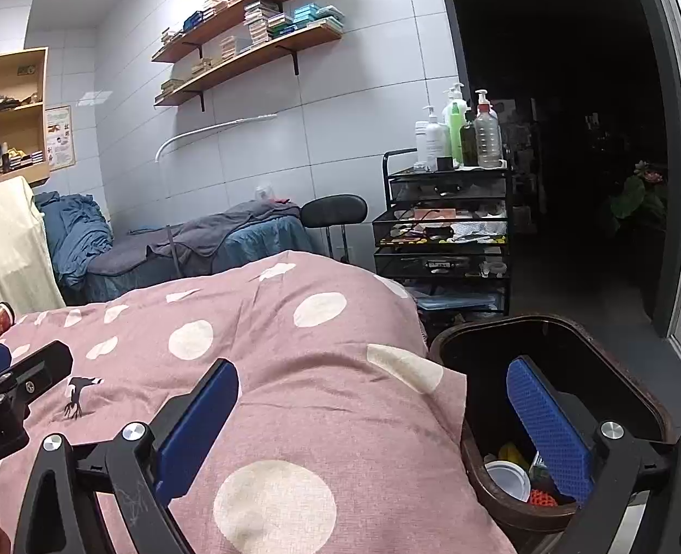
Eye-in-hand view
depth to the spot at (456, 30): 100 cm
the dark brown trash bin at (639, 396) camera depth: 22 cm
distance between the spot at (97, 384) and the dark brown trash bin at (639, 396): 58 cm
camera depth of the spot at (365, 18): 113 cm
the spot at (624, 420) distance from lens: 24 cm
